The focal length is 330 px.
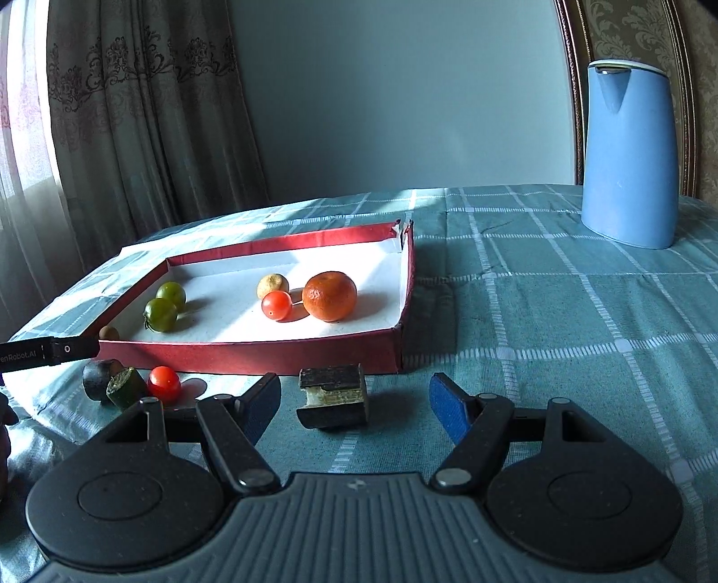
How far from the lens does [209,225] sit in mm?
660

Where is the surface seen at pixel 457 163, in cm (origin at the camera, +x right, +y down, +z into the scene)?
(33.3, -43.8, 99.3)

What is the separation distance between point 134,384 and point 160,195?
3.219 feet

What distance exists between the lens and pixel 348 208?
0.569 meters

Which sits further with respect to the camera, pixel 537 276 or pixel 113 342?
pixel 537 276

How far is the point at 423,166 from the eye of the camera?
105.0cm

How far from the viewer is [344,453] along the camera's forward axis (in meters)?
0.160

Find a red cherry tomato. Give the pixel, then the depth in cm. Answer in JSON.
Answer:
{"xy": [277, 305], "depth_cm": 27.6}

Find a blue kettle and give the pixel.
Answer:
(628, 157)

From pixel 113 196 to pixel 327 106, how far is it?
0.805 m

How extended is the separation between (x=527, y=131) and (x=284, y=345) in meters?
0.996

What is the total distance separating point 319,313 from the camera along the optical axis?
262mm

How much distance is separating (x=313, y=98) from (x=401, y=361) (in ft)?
3.918

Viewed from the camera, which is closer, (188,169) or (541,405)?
(541,405)

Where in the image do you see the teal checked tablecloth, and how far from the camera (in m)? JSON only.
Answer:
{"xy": [561, 323], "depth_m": 0.214}

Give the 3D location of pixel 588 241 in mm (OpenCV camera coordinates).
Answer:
(278, -69, 326)

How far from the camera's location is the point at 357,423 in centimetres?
17.1

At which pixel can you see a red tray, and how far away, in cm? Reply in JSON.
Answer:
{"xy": [251, 357], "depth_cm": 21.4}

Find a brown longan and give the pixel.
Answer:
(109, 333)

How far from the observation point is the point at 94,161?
30.02 inches

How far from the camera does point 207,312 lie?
0.320 m

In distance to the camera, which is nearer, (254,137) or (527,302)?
(527,302)
